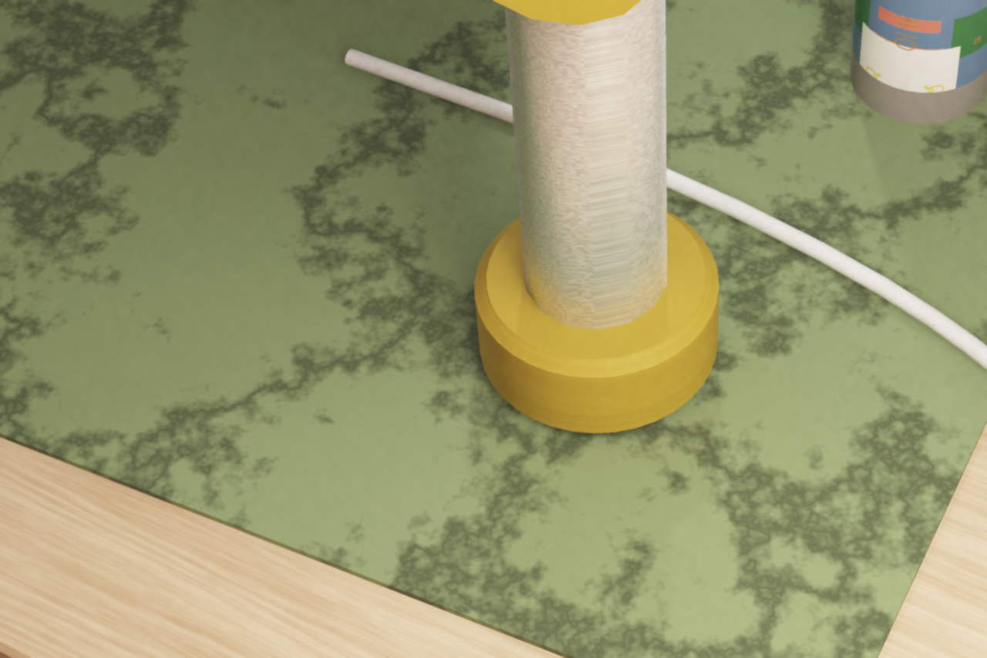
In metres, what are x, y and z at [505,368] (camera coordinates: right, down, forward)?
(0.004, 0.012, 0.737)

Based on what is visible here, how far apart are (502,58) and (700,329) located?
172mm

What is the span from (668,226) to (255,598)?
0.570 ft

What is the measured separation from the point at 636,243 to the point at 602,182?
32mm

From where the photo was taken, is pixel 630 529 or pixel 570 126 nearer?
pixel 570 126

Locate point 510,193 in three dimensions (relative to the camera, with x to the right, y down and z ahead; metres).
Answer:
(0.006, -0.046, 0.814)

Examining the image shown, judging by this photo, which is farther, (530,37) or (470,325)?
(470,325)

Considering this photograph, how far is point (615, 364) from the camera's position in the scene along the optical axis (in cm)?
71.9

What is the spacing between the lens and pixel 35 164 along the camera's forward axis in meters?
0.836

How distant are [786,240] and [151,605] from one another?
0.240 metres

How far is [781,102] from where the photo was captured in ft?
2.739

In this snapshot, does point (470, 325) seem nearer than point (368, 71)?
Yes

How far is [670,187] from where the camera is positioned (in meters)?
0.807

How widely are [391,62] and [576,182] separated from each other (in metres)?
0.199

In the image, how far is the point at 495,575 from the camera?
2.335ft

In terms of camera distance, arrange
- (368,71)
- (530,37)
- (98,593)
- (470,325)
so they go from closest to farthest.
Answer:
(530,37)
(98,593)
(470,325)
(368,71)

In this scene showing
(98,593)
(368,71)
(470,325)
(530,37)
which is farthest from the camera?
(368,71)

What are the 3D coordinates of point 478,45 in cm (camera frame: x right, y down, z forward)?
(-0.5, -10.2, 86.3)

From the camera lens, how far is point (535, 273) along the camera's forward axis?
721 mm

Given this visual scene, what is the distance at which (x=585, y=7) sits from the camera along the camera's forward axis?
61.4 centimetres

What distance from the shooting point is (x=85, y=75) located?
86.5 cm

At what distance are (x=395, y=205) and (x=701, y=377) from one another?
13.2cm

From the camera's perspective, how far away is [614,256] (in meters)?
0.703
